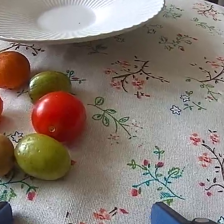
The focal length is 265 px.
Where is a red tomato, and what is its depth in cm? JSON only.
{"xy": [58, 116], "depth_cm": 16.8}
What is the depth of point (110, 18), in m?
0.266
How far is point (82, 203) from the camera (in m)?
0.162
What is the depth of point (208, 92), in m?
0.219
